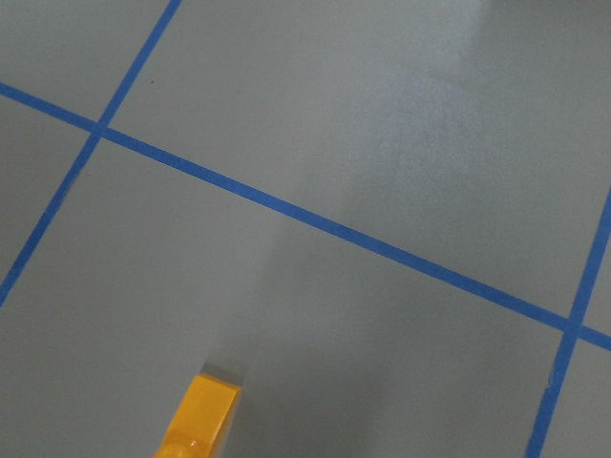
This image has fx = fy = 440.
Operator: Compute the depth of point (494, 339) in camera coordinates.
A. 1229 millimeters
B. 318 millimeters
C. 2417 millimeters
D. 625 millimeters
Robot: B.
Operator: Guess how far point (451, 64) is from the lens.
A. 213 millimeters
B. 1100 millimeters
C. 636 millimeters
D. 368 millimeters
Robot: D.
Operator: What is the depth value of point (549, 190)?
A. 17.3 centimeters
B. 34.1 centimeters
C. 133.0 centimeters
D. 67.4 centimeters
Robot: B.
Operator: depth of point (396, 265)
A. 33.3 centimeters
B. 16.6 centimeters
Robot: A.
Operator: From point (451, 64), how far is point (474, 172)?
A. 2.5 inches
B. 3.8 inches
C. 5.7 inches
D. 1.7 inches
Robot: B.
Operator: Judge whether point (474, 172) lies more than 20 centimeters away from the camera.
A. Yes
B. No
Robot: A.
